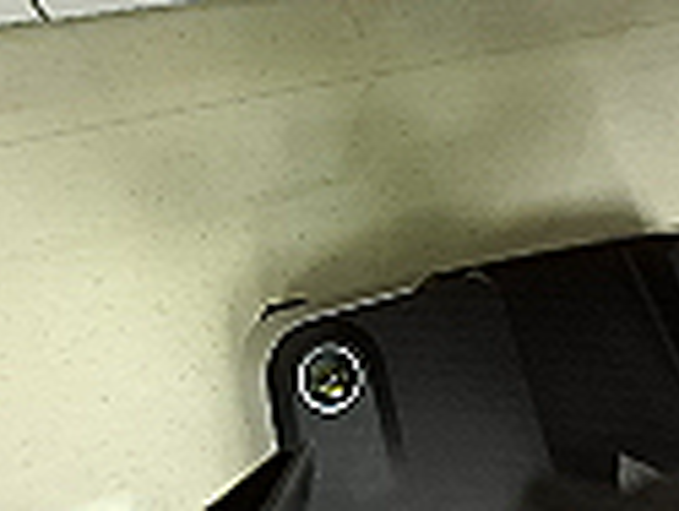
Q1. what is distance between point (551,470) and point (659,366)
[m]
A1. Roughly 0.178 m in a straight line.

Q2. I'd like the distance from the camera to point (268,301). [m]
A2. Maybe 0.728 m.

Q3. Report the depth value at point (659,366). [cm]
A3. It's about 48.5 cm away.

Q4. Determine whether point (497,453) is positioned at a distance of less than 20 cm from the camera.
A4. No.

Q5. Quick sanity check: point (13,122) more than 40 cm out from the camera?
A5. Yes.

